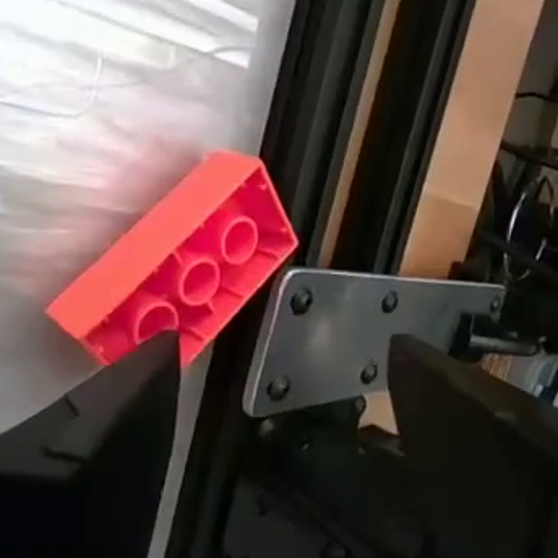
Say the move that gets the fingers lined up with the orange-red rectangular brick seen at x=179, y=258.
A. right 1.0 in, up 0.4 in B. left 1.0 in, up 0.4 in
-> B
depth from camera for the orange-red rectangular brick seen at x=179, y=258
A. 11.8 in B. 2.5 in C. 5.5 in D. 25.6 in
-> C
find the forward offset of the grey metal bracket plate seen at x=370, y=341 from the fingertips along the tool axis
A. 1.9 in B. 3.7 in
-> B
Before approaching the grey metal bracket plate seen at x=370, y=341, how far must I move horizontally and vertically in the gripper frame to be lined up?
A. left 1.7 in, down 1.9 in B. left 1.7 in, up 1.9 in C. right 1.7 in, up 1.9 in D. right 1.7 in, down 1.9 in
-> D
